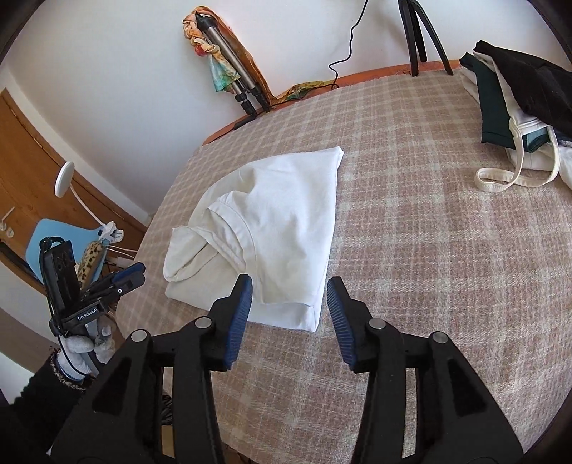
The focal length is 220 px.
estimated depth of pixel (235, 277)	219 mm
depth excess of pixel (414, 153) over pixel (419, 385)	141 mm
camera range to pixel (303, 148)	305 mm
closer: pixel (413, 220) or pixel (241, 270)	pixel (413, 220)
